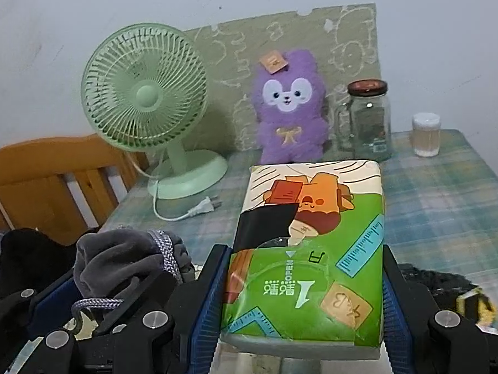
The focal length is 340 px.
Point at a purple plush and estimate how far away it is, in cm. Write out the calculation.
Location: (289, 97)
Edge pixels: (254, 108), (322, 104)
Apparent span = √((322 − 254)² + (108 − 104)²) = 68 px
Actual span ≈ 12.9 cm
Depth = focal length × actual span / apparent span = 340 × 12.9 / 68 = 64.5 cm
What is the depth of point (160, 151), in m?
0.764
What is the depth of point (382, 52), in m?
0.645
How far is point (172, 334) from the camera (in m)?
0.072
